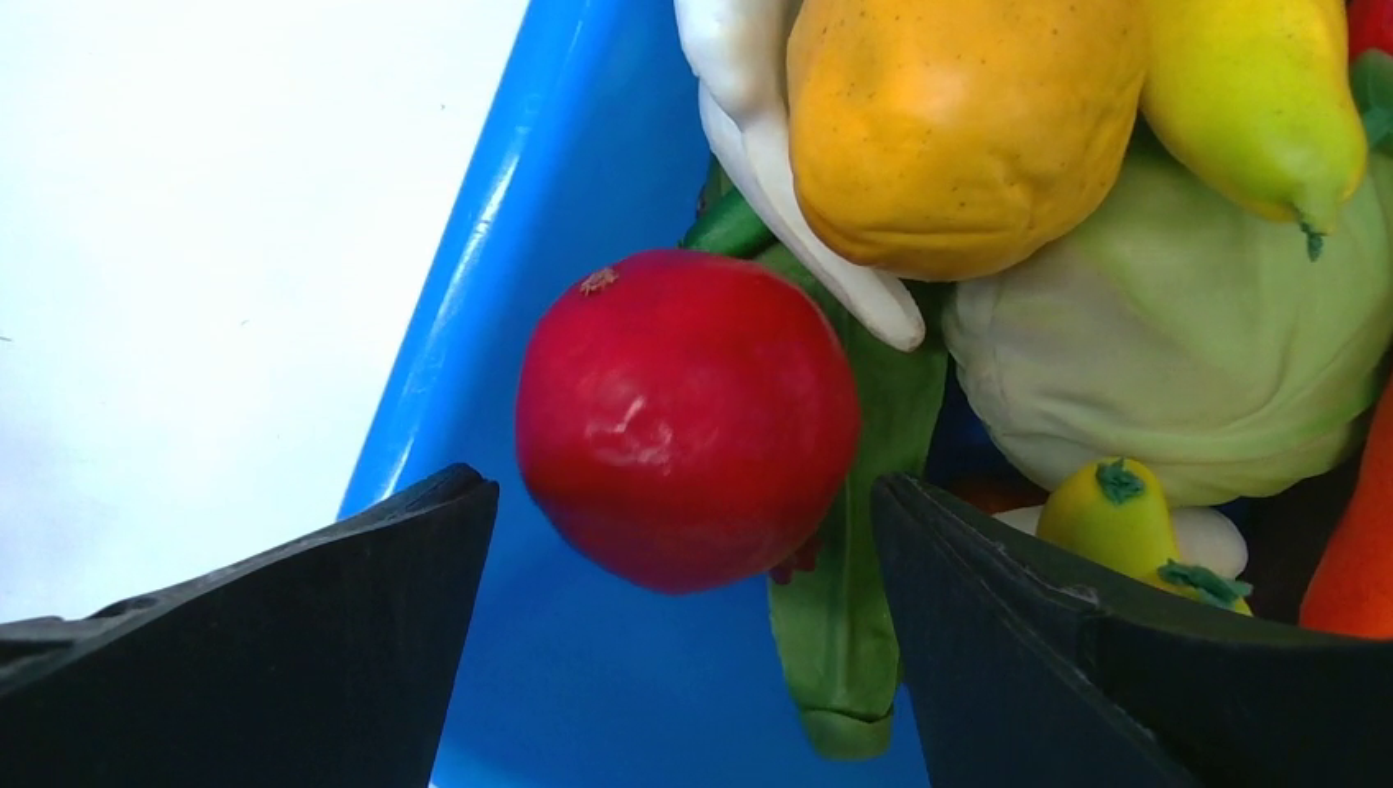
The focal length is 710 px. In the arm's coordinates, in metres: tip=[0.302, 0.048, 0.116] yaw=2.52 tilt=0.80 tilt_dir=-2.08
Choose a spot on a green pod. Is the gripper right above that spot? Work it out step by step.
Green pod: at (855, 626)
Where the gripper would land: (679, 477)
Gap right in the image ≈ 0.042 m
Gap up in the image ≈ -0.043 m
Image right, in the arm's axes = (cos(yaw), sin(yaw)) = (cos(2.52), sin(2.52)) = (-0.813, 0.582)
Image up, in the arm's axes = (-sin(yaw), cos(yaw)) = (-0.582, -0.813)
Move = gap right × image right + gap up × image up = 0.042 × (-0.813, 0.582) + (-0.043) × (-0.582, -0.813) = (-0.009, 0.059) m
Target = tip + move = (0.302, 0.048) + (-0.009, 0.059) = (0.293, 0.107) m
Length of the move = √((-0.009)² + 0.059²) = 0.060 m
Lined up (within 0.02 m)? 0.060 ≥ 0.02, so no
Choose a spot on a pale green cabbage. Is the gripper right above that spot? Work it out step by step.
Pale green cabbage: at (1152, 363)
Where the gripper would land: (679, 477)
Gap right in the image ≈ 0.090 m
Gap up in the image ≈ 0.025 m
Image right, in the arm's axes = (cos(yaw), sin(yaw)) = (cos(2.52), sin(2.52)) = (-0.813, 0.582)
Image up, in the arm's axes = (-sin(yaw), cos(yaw)) = (-0.582, -0.813)
Move = gap right × image right + gap up × image up = 0.090 × (-0.813, 0.582) + 0.025 × (-0.582, -0.813) = (-0.088, 0.032) m
Target = tip + move = (0.302, 0.048) + (-0.088, 0.032) = (0.214, 0.080) m
Length of the move = √((-0.088)² + 0.032²) = 0.094 m
Lined up (within 0.02 m)? 0.094 ≥ 0.02, so no
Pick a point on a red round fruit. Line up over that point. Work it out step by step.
Red round fruit: at (687, 417)
Where the gripper would land: (679, 477)
Gap right in the image ≈ 0.006 m
Gap up in the image ≈ 0.016 m
Image right, in the arm's axes = (cos(yaw), sin(yaw)) = (cos(2.52), sin(2.52)) = (-0.813, 0.582)
Image up, in the arm's axes = (-sin(yaw), cos(yaw)) = (-0.582, -0.813)
Move = gap right × image right + gap up × image up = 0.006 × (-0.813, 0.582) + 0.016 × (-0.582, -0.813) = (-0.014, -0.010) m
Target = tip + move = (0.302, 0.048) + (-0.014, -0.010) = (0.288, 0.038) m
Length of the move = √((-0.014)² + (-0.010)²) = 0.017 m
Already lined up (within 0.02 m)? 0.017 < 0.02, so yes
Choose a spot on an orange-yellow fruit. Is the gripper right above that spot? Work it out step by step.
Orange-yellow fruit: at (960, 123)
Where the gripper would land: (679, 477)
Gap right in the image ≈ 0.042 m
Gap up in the image ≈ 0.057 m
Image right, in the arm's axes = (cos(yaw), sin(yaw)) = (cos(2.52), sin(2.52)) = (-0.813, 0.582)
Image up, in the arm's axes = (-sin(yaw), cos(yaw)) = (-0.582, -0.813)
Move = gap right × image right + gap up × image up = 0.042 × (-0.813, 0.582) + 0.057 × (-0.582, -0.813) = (-0.067, -0.022) m
Target = tip + move = (0.302, 0.048) + (-0.067, -0.022) = (0.235, 0.026) m
Length of the move = √((-0.067)² + (-0.022)²) = 0.071 m
Lined up (within 0.02 m)? 0.071 ≥ 0.02, so no
